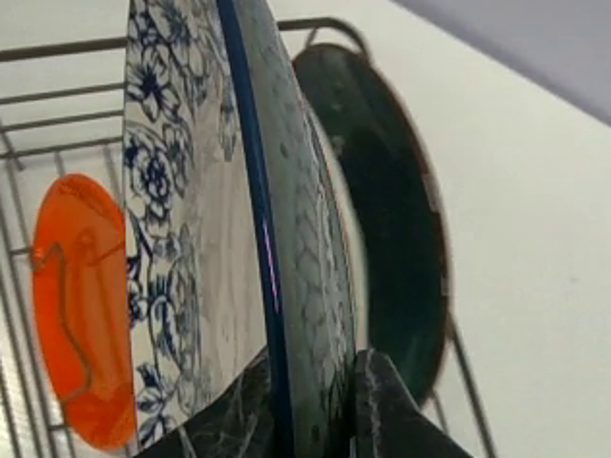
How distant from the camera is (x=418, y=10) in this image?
24.79 inches

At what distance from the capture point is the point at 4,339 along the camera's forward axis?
0.47 metres

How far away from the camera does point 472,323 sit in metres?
0.56

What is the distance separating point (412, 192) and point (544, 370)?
0.942 feet

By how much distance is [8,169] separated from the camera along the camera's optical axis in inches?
19.89

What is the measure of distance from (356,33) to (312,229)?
507mm

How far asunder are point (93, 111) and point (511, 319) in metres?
0.34

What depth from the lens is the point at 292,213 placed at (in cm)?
11.3

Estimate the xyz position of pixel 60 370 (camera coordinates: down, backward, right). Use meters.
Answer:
(0.082, -0.445, -0.141)

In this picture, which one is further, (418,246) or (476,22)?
(476,22)

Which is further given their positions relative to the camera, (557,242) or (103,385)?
(557,242)

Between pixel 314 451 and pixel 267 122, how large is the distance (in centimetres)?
4.8

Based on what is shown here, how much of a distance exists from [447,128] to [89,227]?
1.014ft

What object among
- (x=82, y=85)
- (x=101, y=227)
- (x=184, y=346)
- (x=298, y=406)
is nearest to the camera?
(x=298, y=406)

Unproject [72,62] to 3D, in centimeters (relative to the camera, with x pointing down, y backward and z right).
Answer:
(-11.3, -53.8, -15.8)

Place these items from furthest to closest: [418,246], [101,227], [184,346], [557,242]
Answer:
[557,242] > [101,227] > [418,246] > [184,346]

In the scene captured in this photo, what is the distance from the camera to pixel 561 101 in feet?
2.10

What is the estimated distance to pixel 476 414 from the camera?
0.54 m

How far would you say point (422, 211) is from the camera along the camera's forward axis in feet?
1.12

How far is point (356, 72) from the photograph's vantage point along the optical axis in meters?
0.37

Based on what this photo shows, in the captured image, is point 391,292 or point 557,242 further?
point 557,242

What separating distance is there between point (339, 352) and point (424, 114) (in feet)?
1.63

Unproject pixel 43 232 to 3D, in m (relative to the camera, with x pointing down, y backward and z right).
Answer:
(0.003, -0.446, -0.150)
